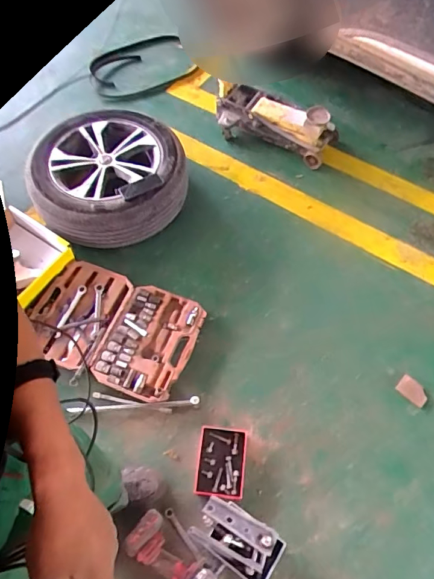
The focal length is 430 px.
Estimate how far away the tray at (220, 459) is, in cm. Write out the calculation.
Edges: (226, 427), (218, 497)
Real size: about 21.6 cm
Size in pixels = sqrt((226 - 218)^2 + (497 - 427)^2) = 70 px
Depth = focal length * real size / size in pixels = 430 * 21.6 / 70 = 132.7 cm
